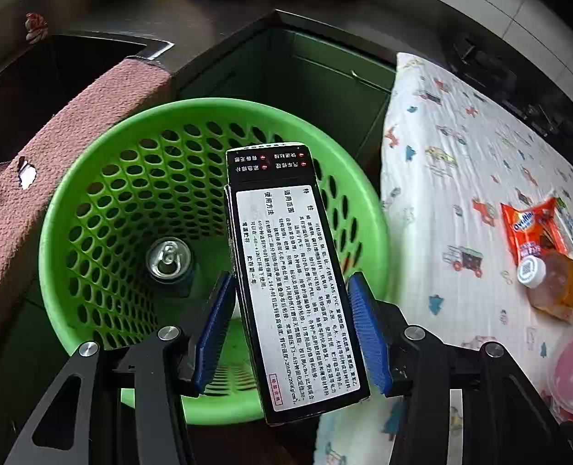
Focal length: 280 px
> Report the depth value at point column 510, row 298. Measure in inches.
8.6
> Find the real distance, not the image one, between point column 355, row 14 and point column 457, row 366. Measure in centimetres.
80.8
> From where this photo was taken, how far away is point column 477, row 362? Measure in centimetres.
6.5
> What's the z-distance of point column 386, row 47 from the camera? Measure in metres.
0.484
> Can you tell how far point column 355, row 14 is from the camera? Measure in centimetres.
57.0
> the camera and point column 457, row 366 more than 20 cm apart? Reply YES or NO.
NO
